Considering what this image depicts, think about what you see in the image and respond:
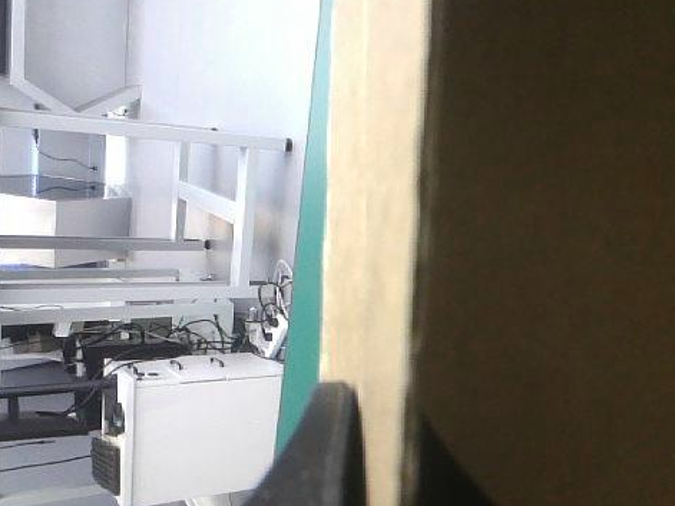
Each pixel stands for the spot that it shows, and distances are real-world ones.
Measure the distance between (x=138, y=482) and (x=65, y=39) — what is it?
2.268 m

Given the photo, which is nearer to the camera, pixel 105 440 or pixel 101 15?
pixel 105 440

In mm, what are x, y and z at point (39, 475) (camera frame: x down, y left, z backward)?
(818, 1094, -2672)

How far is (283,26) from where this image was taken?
2291 millimetres

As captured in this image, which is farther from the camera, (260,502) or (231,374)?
(231,374)

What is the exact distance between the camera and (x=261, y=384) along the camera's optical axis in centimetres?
243.3

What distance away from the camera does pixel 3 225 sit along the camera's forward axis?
10.898 feet

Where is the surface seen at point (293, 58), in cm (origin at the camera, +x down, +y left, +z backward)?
(-61.1, 13.8, -221.9)

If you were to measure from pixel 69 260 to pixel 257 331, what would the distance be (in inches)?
44.24

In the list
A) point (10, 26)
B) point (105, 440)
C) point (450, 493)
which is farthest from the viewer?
point (10, 26)

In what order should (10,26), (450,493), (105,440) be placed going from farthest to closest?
(10,26) → (105,440) → (450,493)

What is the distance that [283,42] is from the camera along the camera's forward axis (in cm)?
229.0

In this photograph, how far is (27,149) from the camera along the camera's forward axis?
3.525 meters

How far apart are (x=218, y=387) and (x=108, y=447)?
0.412 metres

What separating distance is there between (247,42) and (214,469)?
1487 millimetres

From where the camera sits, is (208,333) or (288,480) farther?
(208,333)

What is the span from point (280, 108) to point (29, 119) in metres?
0.754

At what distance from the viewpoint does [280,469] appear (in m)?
0.088

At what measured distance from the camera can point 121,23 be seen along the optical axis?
3626 mm

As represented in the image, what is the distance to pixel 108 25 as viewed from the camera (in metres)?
3.600

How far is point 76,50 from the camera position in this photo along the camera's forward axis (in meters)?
3.555

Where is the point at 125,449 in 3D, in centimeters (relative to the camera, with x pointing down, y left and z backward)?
(62.0, 66.7, -227.5)

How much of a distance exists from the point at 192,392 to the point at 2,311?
65.5 cm
